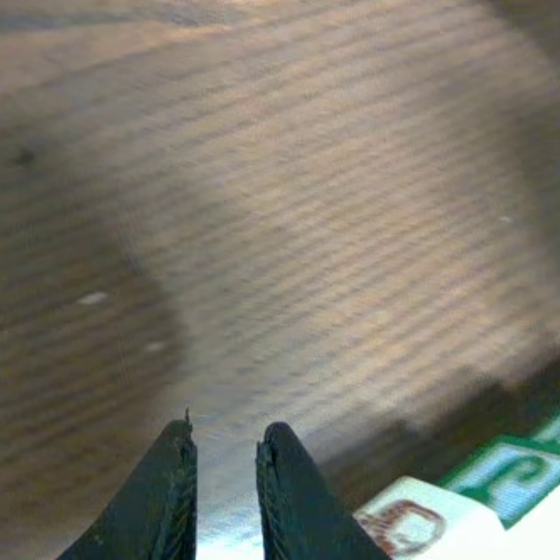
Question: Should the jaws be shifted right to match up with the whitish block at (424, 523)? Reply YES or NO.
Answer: YES

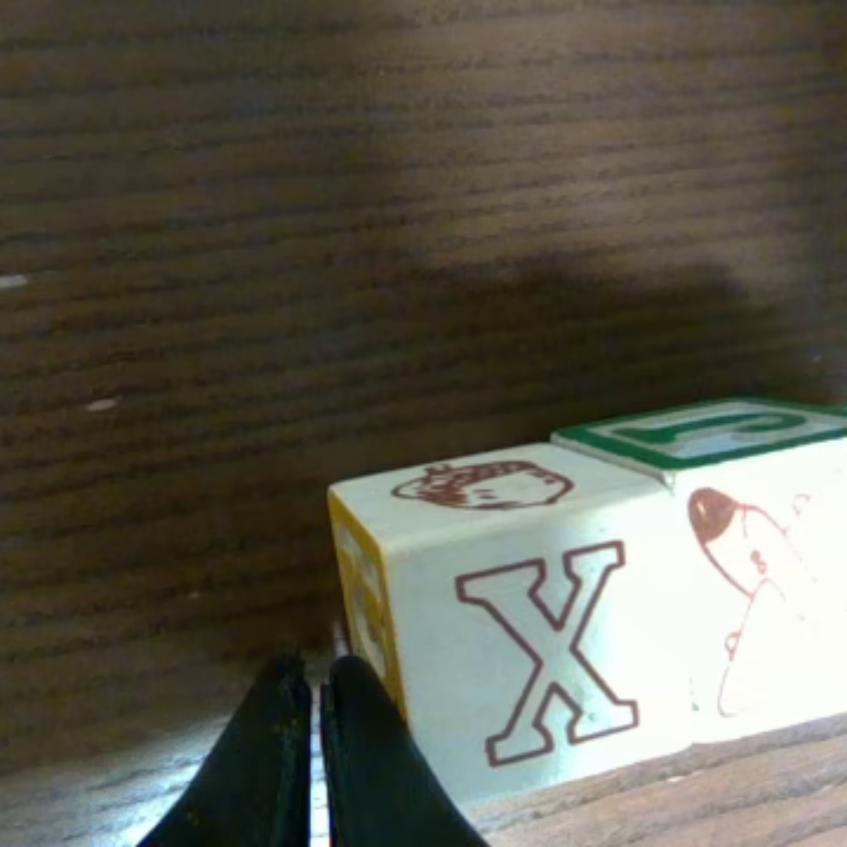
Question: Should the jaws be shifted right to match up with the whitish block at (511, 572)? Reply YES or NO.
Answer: YES

